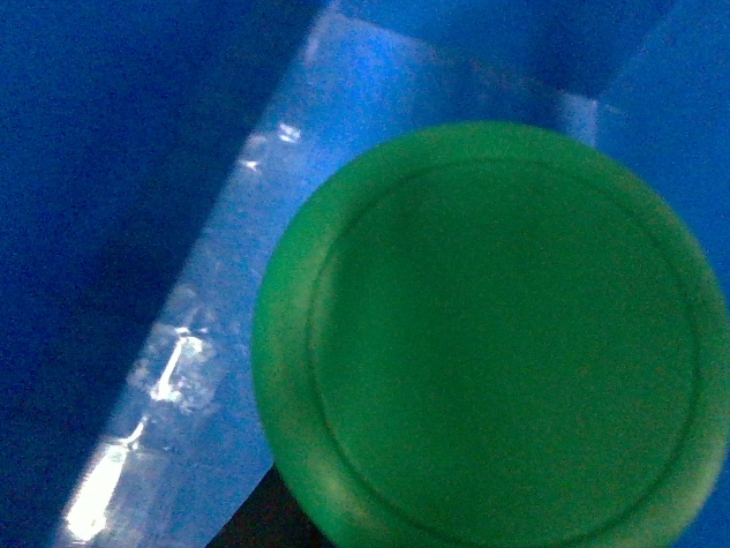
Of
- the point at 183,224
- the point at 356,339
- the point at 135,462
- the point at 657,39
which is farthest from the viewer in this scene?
the point at 657,39

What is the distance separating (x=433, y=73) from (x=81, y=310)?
31.6 cm

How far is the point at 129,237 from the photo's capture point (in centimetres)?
28.3

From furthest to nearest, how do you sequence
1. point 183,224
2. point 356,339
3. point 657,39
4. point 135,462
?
point 657,39
point 183,224
point 135,462
point 356,339

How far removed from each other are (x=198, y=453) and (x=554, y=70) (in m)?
0.402

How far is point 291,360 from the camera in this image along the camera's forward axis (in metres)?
0.067

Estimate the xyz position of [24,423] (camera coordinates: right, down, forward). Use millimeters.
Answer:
(-172, 76, 234)

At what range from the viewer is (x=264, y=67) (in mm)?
359

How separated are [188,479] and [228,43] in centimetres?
30.3

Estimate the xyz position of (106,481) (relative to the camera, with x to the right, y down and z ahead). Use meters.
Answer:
(-0.130, 0.104, 0.231)

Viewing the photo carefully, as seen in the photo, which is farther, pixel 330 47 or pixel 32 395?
pixel 330 47

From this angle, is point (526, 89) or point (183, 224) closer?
point (183, 224)

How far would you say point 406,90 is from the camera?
379 mm

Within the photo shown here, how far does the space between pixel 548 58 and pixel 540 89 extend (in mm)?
25

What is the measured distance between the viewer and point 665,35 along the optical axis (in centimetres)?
34.5

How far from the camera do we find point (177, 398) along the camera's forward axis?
0.828ft

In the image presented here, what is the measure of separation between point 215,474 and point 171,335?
85 millimetres

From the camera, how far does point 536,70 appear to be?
1.323ft

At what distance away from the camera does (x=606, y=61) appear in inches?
15.21

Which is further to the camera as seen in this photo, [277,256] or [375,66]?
[375,66]

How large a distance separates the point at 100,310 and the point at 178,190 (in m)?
0.090

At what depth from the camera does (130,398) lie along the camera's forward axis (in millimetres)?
248

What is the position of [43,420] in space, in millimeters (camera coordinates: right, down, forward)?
(-164, 75, 236)
